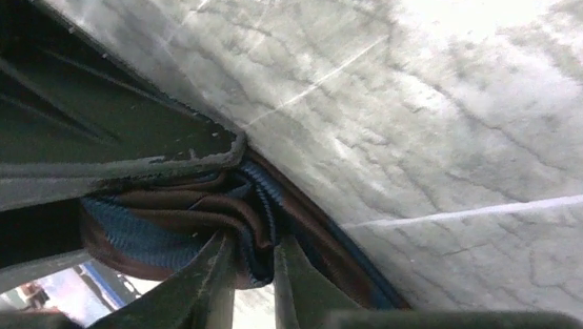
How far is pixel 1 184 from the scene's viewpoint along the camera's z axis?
0.103 meters

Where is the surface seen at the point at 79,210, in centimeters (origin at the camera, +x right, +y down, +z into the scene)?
(-6.8, 1.5, 14.4)

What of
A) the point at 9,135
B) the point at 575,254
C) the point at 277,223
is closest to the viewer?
the point at 575,254

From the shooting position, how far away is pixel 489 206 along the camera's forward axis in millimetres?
98

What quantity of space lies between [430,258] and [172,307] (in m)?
0.068

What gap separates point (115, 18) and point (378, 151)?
10.4cm

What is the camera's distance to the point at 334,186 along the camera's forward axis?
0.418ft

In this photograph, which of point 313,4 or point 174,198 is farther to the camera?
point 174,198

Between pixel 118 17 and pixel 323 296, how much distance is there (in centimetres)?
11.9

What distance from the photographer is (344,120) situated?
0.366ft

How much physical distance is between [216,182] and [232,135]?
0.015 meters

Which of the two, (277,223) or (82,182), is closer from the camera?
(82,182)

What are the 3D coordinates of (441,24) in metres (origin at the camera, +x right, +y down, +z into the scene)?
(0.027, -0.025, 0.084)

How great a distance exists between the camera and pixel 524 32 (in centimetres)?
7.6

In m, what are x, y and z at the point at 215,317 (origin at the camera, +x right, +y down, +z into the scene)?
(-0.016, 0.033, 0.096)

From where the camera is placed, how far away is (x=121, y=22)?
153mm

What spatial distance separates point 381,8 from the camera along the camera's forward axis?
0.090 meters

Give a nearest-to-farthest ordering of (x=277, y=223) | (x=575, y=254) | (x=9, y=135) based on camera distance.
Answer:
1. (x=575, y=254)
2. (x=9, y=135)
3. (x=277, y=223)

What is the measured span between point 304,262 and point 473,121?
49mm

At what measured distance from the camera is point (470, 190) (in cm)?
9.9

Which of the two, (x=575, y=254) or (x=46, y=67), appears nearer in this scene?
(x=575, y=254)

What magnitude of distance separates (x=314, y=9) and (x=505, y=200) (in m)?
0.057

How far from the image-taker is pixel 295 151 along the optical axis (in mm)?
130
